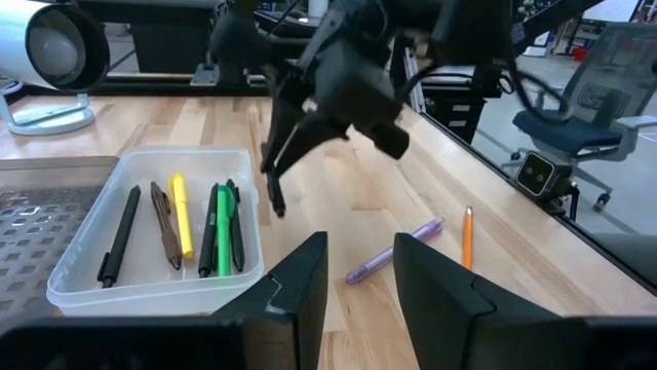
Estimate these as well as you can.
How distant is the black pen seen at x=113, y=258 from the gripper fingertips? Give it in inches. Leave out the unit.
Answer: 9.7
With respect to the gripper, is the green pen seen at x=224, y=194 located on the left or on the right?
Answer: left
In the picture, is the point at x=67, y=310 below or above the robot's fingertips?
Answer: below
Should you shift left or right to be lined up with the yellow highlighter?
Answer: left
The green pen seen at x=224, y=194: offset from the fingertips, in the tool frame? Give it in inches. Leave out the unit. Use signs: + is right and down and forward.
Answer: -4.7, 2.6, 8.5
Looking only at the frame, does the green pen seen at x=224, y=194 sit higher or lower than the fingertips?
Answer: higher
